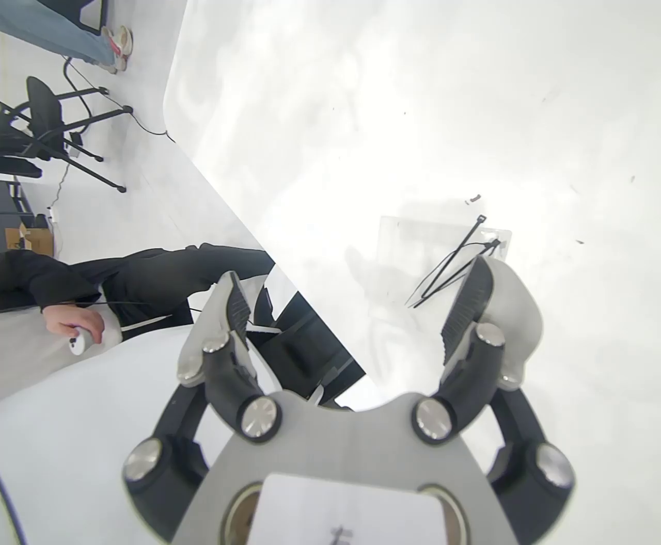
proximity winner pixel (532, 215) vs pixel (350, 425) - pixel (350, 425)
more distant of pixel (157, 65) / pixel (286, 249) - pixel (157, 65)
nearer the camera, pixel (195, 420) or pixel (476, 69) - pixel (195, 420)
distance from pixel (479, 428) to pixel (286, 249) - 27.3 cm
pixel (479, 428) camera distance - 21.2 cm
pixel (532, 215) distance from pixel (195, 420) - 23.1 cm
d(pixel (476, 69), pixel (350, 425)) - 24.7 cm
